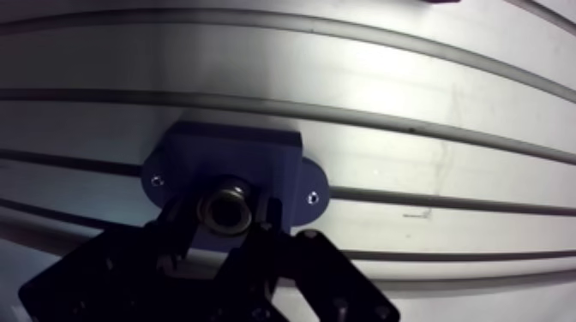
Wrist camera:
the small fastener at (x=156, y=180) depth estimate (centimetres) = 19.7
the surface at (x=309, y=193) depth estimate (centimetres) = 19.9
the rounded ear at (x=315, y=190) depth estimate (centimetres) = 19.8
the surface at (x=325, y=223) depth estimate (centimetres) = 21.8
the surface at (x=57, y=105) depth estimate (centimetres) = 18.2
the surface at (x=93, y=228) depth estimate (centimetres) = 22.5
